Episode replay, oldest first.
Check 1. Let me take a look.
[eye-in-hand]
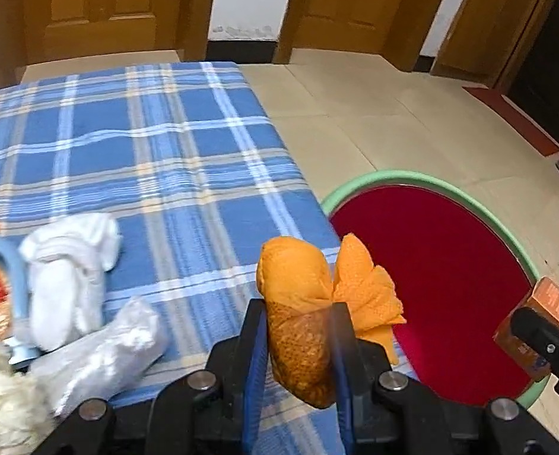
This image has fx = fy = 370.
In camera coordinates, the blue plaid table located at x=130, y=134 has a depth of 28.0 centimetres.
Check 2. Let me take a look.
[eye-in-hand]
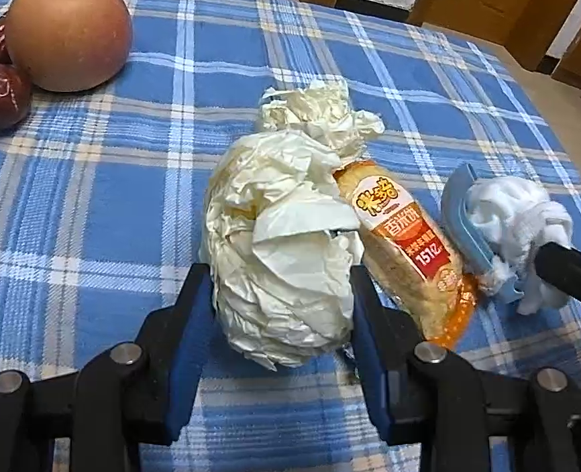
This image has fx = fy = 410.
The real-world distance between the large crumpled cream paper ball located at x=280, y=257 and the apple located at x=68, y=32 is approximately 16.5 centimetres.
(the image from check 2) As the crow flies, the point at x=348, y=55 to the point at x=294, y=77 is 6.6 centimetres.
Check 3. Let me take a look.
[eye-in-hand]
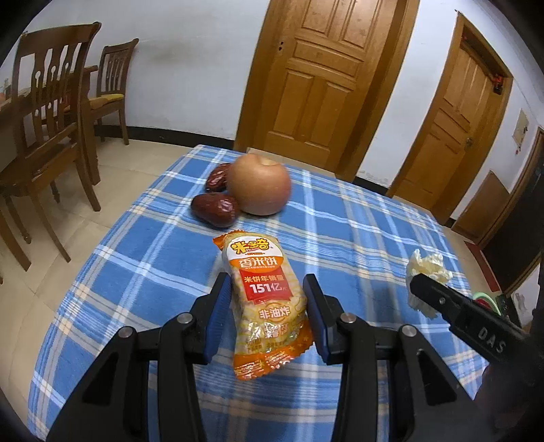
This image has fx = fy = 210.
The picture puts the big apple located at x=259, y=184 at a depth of 20.9 centimetres.
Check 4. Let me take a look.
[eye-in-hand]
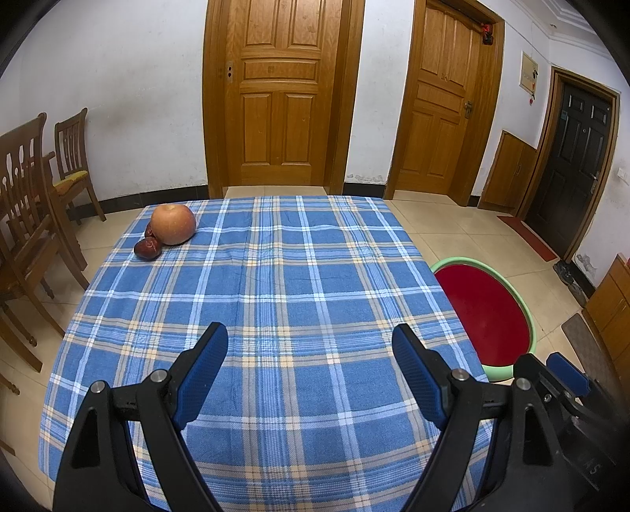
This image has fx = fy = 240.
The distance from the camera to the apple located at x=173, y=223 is 32.4 centimetres.
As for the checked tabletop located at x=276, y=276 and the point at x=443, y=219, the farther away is the point at x=443, y=219.
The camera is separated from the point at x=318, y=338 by 25.1 centimetres.
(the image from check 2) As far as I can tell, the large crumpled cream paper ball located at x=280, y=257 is 9.9 centimetres from the camera.
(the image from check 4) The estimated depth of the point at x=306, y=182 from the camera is 189.0 centimetres.
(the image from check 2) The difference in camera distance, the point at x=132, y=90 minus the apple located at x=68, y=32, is 5.1 centimetres.
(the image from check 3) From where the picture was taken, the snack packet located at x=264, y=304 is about 9.8 centimetres away.
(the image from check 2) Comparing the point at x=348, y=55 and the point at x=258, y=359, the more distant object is the point at x=348, y=55.
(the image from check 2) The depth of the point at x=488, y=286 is 17.9 centimetres.
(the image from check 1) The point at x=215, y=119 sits 31.1 centimetres from the camera.
